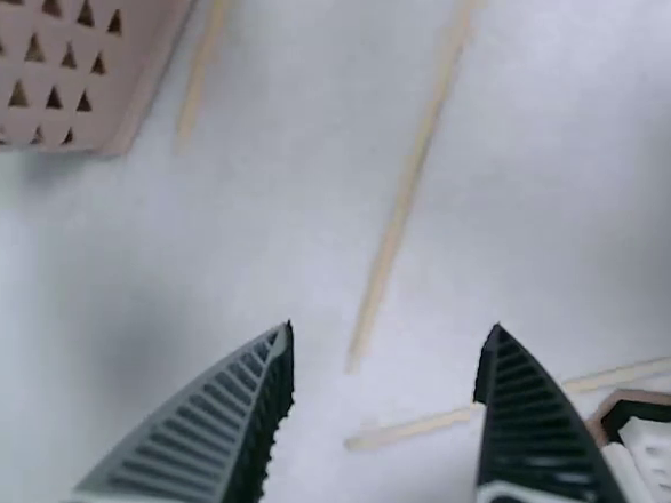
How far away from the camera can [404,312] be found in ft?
0.759

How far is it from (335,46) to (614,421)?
0.643ft

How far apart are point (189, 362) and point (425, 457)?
0.124 meters

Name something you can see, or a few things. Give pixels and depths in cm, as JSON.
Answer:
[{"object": "chopstick", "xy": [415, 167], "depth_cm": 21.5}]

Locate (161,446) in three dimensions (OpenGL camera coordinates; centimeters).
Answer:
(-3.0, -3.3, -8.8)

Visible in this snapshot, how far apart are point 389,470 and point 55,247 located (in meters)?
0.200

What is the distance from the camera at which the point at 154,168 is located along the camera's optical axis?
9.41 inches

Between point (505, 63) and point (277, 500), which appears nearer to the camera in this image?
point (505, 63)

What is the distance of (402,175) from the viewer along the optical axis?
0.712ft

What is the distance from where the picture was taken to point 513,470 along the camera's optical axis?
83 mm

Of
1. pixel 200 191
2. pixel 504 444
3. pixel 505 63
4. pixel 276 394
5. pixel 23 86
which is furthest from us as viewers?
pixel 200 191

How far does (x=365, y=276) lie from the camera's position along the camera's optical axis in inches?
9.07

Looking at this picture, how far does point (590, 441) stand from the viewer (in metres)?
0.087

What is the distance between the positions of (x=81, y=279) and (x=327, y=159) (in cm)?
14.3

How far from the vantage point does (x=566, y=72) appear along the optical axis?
197 mm

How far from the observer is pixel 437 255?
0.222m

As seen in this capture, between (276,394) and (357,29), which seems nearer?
(276,394)

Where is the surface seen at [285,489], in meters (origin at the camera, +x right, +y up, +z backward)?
(-0.026, -0.123, -0.267)
